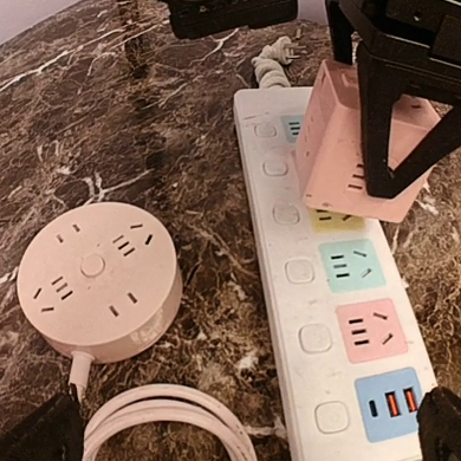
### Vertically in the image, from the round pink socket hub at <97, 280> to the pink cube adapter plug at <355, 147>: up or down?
Up.

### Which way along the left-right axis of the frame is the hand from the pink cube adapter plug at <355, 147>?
Left.

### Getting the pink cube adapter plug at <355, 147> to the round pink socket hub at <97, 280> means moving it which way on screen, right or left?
Left.

